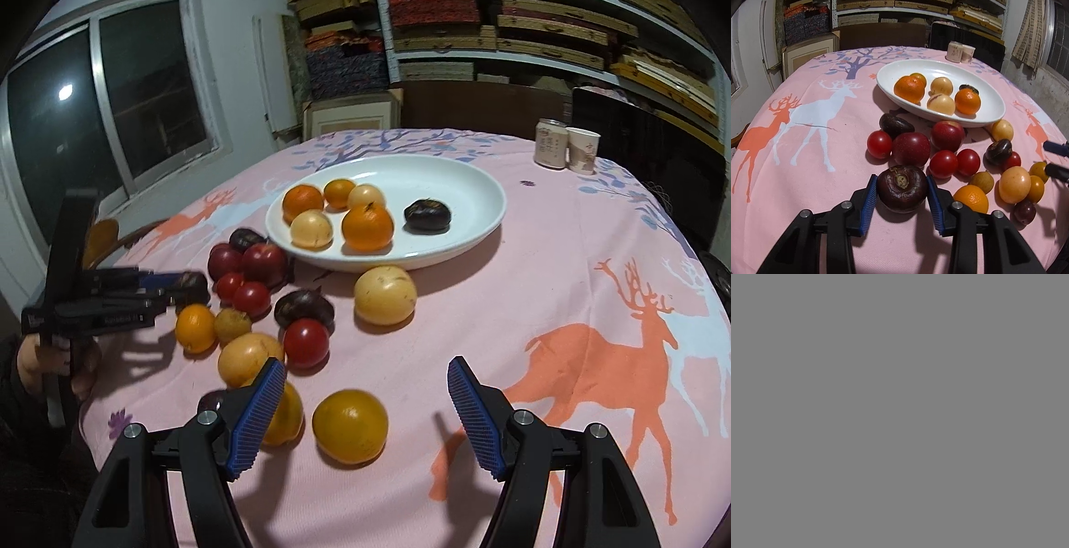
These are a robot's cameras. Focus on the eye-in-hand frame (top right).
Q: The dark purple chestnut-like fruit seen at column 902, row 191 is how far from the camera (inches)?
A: roughly 3.9 in
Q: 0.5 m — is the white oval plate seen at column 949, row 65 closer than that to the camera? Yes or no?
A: yes
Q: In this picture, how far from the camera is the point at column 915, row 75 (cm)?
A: roughly 23.6 cm
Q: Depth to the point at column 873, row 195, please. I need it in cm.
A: roughly 9.9 cm
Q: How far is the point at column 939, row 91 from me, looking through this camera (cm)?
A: roughly 23.2 cm
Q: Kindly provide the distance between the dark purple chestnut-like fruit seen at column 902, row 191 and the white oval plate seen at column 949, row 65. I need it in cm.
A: roughly 35.3 cm
